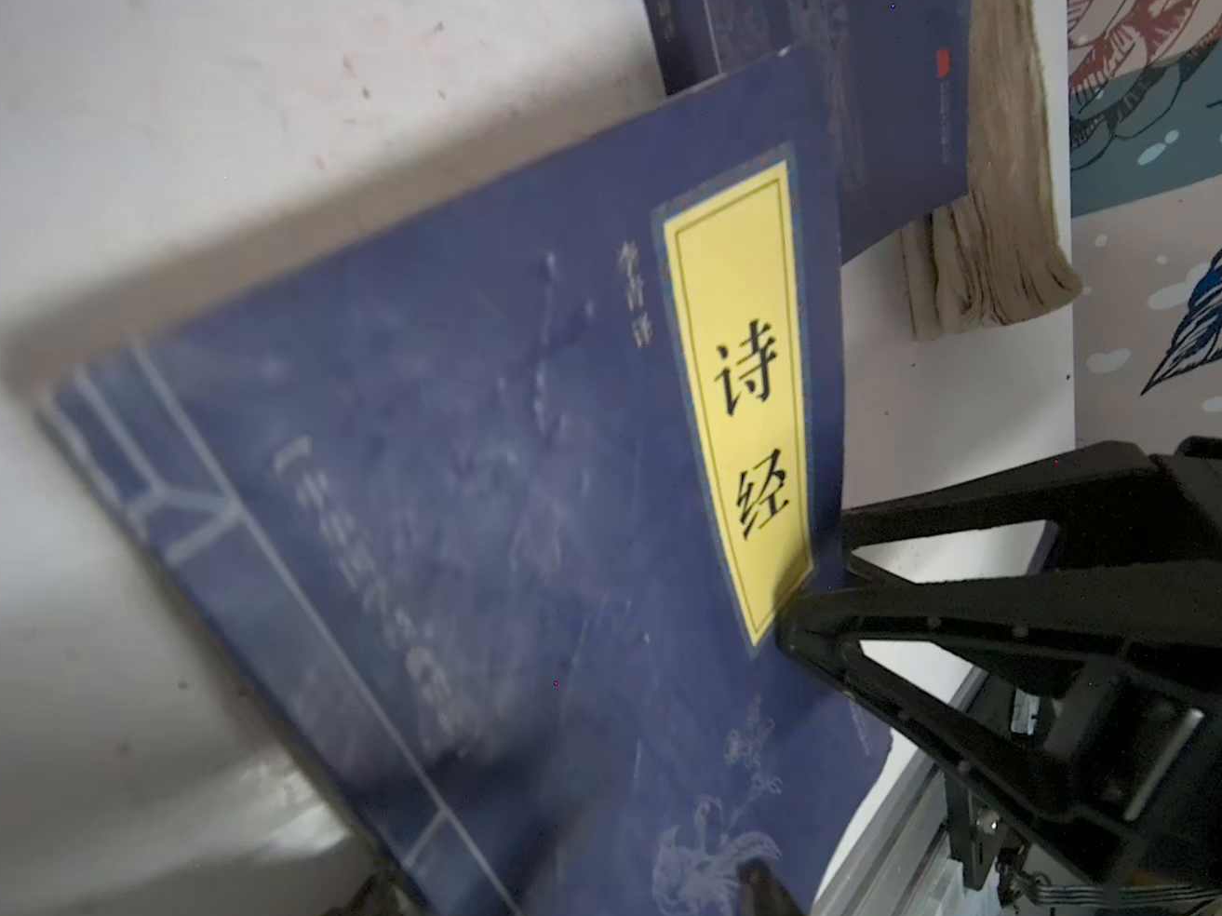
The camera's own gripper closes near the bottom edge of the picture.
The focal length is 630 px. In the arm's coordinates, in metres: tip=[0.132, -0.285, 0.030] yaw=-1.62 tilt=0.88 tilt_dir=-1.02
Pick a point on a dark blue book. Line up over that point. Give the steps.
Dark blue book: at (886, 39)
Spot straight below the gripper: (500, 857)
Error right in the image ≈ 0.131 m
Error up in the image ≈ 0.185 m
Image right, in the arm's axes = (cos(yaw), sin(yaw)) = (cos(-1.62), sin(-1.62)) = (-0.049, -0.999)
Image up, in the arm's axes = (-sin(yaw), cos(yaw)) = (0.999, -0.049)
Move = error right * image right + error up * image up = 0.131 * (-0.049, -0.999) + 0.185 * (0.999, -0.049) = (0.178, -0.140) m
Goal = tip + move = (0.132, -0.285) + (0.178, -0.140) = (0.310, -0.425) m
Distance to move = sqrt(0.178^2 + (-0.140)^2) = 0.226 m
Lined up to begin with (within 0.02 m)? 0.226 >= 0.02, so no
